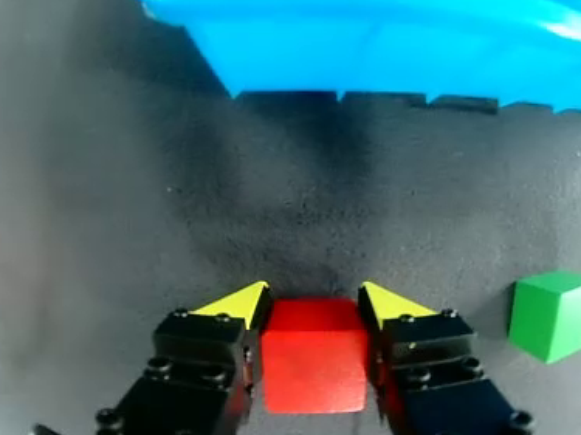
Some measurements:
Where along the depth axis is the small red cube at (313, 356), counting from the camera? I need it in cm. Answer: 8.7 cm.
From the camera, how far is the spot at pixel (367, 28)? I need it in cm. Answer: 5.6 cm.
From the camera, how far is the spot at pixel (326, 328)? I need it in cm. Answer: 8.9 cm.
Would you say the spot at pixel (110, 293) sits under 8.3 cm away from the camera? Answer: No.
